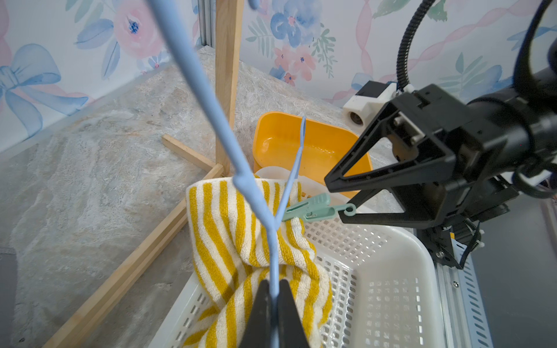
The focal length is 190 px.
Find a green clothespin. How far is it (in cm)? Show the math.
Location: (312, 209)
Opposite edges: (316, 195), (319, 220)
Apparent span = √((319 - 316)² + (220 - 195)²) = 25 px
Physical span ≈ 2.7 cm
Depth = focal length · physical span / apparent span = 190 · 2.7 / 25 = 20.5 cm
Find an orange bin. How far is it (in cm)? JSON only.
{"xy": [329, 140], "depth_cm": 47.5}
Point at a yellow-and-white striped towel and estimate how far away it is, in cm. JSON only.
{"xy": [229, 235], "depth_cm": 19.9}
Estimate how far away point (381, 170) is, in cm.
14.6
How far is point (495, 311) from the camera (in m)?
0.352
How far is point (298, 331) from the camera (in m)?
0.065
